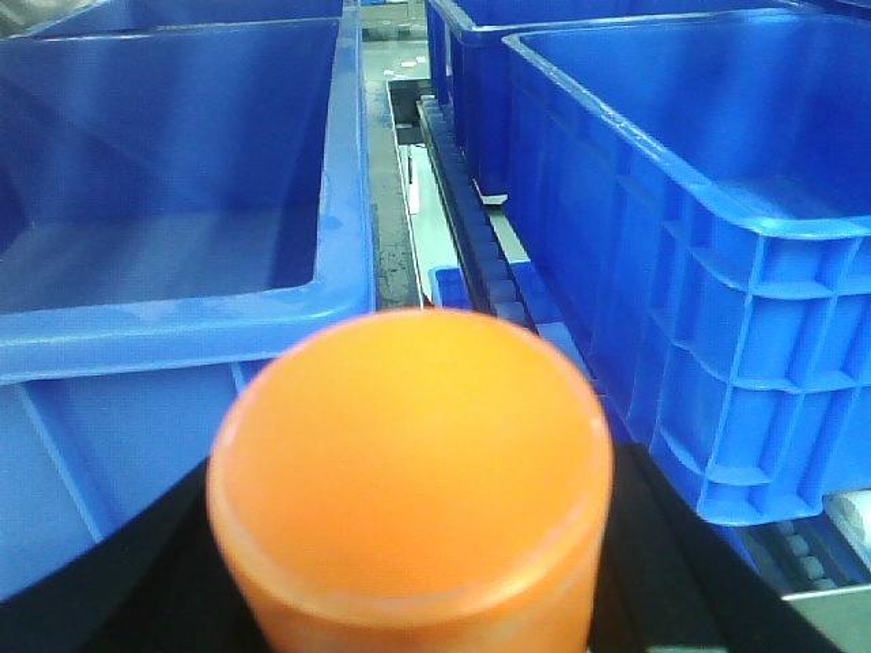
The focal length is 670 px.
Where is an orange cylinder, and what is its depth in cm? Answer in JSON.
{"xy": [410, 449], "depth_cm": 7.7}
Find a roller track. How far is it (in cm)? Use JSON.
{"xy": [470, 245], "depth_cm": 61.0}
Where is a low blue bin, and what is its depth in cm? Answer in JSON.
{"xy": [177, 319], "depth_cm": 18.5}
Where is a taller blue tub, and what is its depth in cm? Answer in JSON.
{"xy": [735, 272], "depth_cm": 25.1}
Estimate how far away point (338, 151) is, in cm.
28.1
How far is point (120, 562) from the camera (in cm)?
7.7
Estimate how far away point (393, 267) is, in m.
0.51
